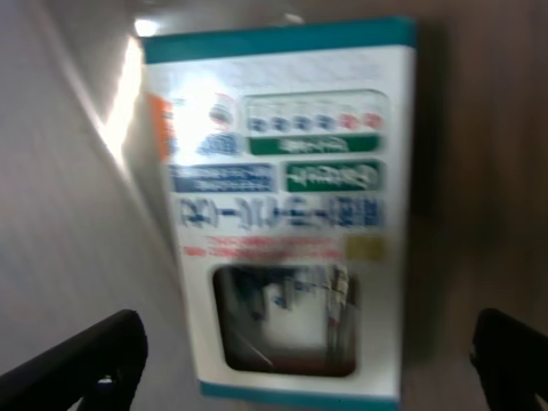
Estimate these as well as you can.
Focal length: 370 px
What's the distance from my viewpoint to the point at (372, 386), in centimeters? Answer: about 12.3 centimeters
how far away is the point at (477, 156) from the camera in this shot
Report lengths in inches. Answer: about 4.7 inches
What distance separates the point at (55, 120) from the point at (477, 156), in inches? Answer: about 6.1 inches
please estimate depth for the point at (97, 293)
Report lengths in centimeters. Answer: about 17.4 centimeters
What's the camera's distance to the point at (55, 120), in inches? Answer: about 5.8 inches
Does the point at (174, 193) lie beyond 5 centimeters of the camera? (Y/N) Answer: Y
